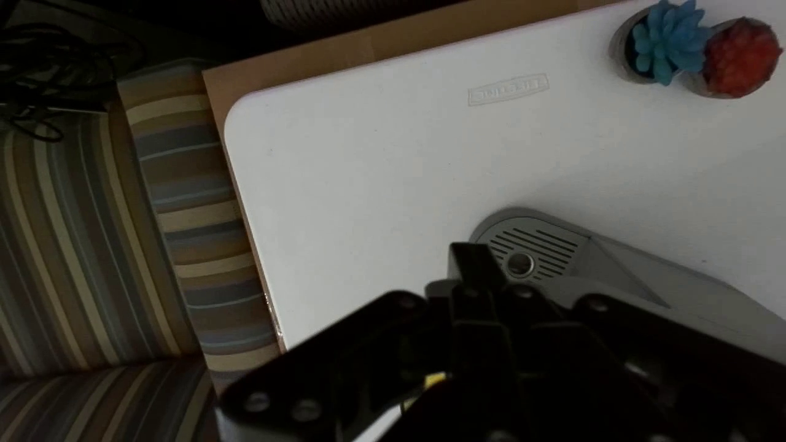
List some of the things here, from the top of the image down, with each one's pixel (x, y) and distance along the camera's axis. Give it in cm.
1. blue succulent plant: [670, 36], 35.6 cm
2. red succulent plant: [742, 57], 35.3 cm
3. black cable: [45, 69], 56.5 cm
4. striped upholstered chair: [131, 295], 84.1 cm

